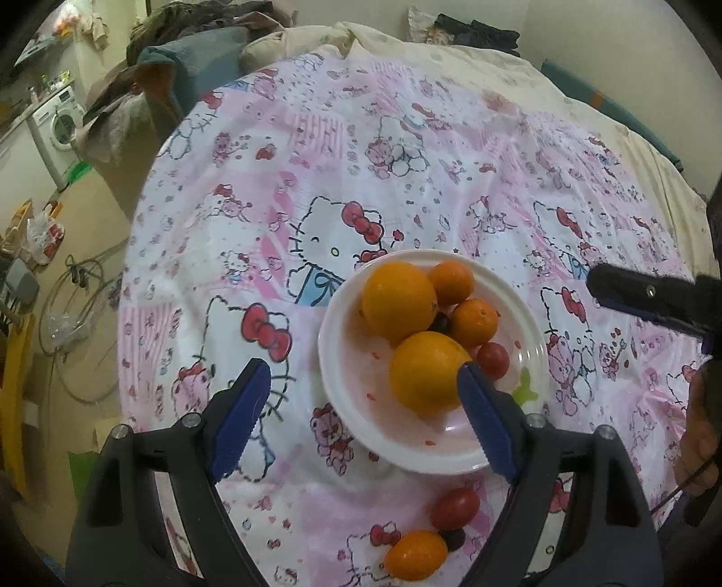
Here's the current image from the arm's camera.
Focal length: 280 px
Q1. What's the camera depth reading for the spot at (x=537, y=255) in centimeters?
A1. 28.3 cm

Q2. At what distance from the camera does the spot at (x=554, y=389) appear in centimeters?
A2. 20.2 cm

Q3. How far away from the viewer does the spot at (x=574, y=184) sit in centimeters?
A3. 37.6 cm

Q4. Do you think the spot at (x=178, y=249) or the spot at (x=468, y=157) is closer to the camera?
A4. the spot at (x=178, y=249)

